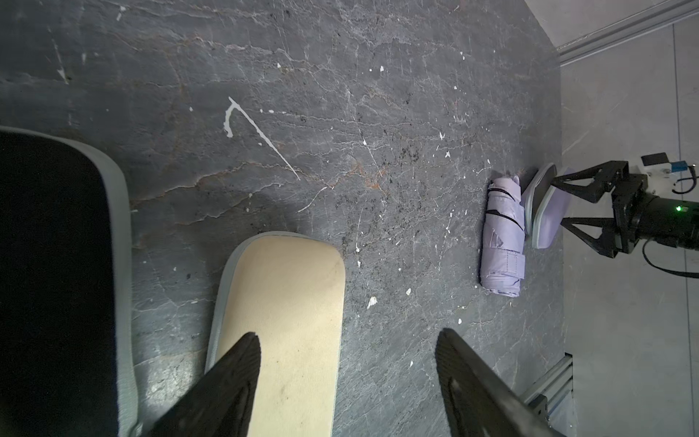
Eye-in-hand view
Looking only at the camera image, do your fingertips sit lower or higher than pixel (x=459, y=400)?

higher

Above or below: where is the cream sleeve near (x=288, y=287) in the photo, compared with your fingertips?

above

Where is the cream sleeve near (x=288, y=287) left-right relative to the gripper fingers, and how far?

3.4 cm left

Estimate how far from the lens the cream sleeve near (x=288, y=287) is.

approximately 13.6 cm

